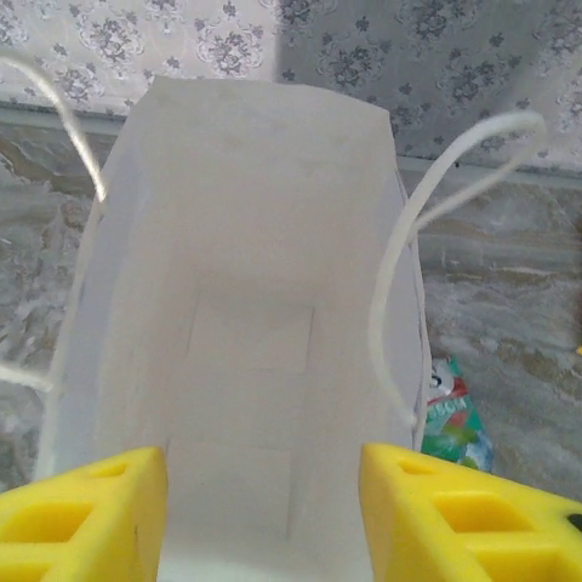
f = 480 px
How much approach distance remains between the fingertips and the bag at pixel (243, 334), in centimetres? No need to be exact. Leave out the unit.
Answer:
32
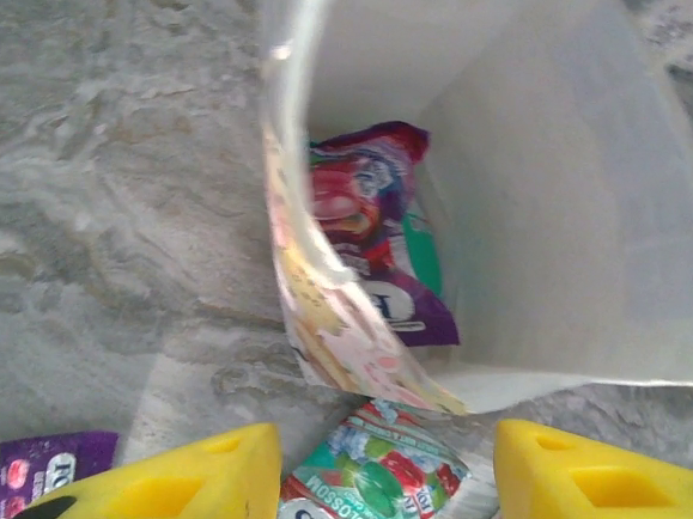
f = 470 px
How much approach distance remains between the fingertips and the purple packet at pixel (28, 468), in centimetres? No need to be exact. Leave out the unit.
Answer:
14
